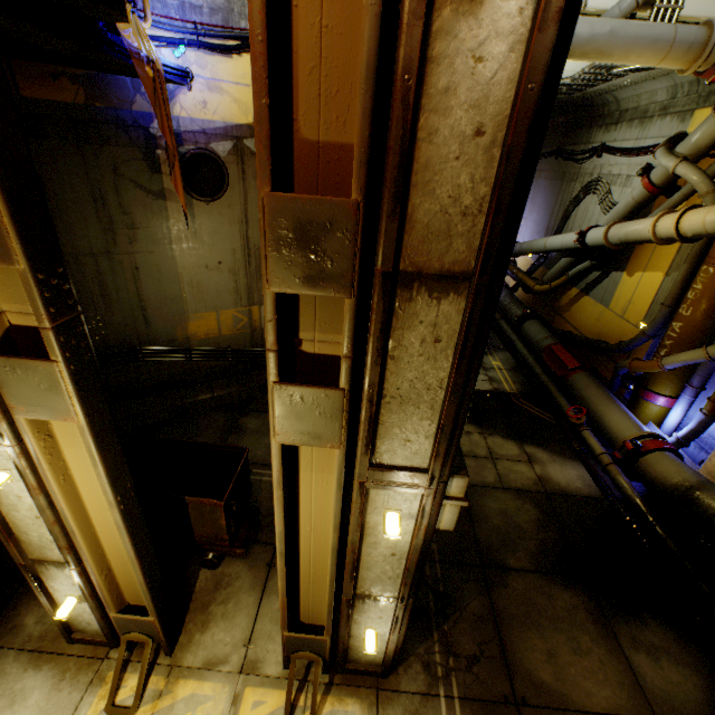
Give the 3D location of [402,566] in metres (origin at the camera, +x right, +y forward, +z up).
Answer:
(0.39, 3.06, -1.80)

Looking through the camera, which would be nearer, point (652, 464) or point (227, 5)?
point (227, 5)

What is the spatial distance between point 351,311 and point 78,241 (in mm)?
6024

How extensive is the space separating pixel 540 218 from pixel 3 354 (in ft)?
53.5

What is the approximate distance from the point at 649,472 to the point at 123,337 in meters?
9.81

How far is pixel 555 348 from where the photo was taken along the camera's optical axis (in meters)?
10.1

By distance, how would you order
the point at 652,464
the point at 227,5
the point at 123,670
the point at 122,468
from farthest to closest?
the point at 652,464 → the point at 227,5 → the point at 123,670 → the point at 122,468

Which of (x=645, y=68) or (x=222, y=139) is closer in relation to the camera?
(x=222, y=139)

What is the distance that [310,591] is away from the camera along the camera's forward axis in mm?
3494

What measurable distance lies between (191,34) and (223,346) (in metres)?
5.20

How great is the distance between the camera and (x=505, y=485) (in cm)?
653

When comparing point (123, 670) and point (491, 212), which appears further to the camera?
point (123, 670)

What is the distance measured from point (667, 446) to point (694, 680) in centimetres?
358

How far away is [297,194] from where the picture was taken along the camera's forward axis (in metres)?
1.62

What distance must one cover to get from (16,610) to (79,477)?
303 cm

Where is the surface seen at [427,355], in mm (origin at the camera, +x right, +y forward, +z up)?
(407, 2082, 10)

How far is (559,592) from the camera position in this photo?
16.1 ft

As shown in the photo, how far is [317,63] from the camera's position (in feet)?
5.06

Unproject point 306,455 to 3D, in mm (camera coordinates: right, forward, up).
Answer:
(-375, 2637, -721)

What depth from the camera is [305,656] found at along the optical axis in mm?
3678

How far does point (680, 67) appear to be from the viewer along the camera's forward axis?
215 inches

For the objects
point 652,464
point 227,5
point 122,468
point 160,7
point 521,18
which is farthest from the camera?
point 652,464

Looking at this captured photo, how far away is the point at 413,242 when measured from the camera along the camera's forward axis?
178cm
